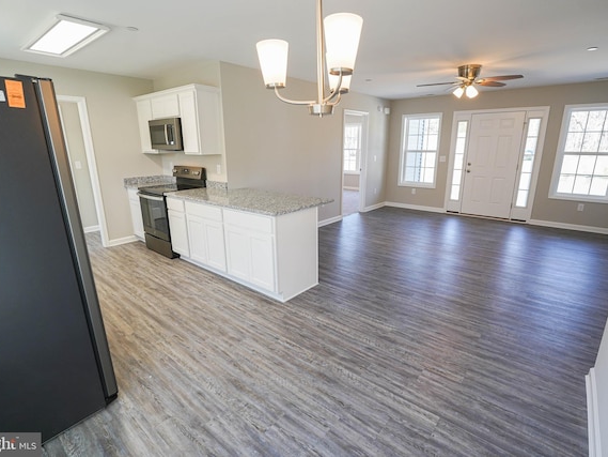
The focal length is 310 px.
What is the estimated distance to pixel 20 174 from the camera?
1439mm

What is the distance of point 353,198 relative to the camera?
880 cm

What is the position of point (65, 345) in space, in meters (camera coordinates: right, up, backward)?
(-1.28, -0.63, -1.68)

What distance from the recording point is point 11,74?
386 centimetres

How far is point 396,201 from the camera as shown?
7743 mm

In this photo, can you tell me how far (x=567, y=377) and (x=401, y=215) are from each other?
489 centimetres

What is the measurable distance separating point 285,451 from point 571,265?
171 inches

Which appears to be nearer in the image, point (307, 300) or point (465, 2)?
point (465, 2)

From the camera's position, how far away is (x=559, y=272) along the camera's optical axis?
3.78m

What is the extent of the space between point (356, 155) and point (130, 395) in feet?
29.8

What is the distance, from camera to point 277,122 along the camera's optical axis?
15.4 ft

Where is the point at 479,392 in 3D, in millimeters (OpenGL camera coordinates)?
(1143, -1064, -1984)

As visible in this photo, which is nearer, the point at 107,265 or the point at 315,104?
the point at 315,104

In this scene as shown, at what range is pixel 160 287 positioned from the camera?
349cm

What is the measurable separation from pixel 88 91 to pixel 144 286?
9.59ft

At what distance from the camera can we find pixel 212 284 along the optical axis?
357 cm

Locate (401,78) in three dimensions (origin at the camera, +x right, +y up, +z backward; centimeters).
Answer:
(155, 238, -486)

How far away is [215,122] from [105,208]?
2.29 metres

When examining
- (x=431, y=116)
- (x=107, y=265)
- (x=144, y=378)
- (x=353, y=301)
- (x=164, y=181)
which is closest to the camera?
(x=144, y=378)

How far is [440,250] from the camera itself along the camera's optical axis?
15.0 feet

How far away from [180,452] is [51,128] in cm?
174

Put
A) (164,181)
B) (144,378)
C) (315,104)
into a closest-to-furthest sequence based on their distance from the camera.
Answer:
1. (315,104)
2. (144,378)
3. (164,181)
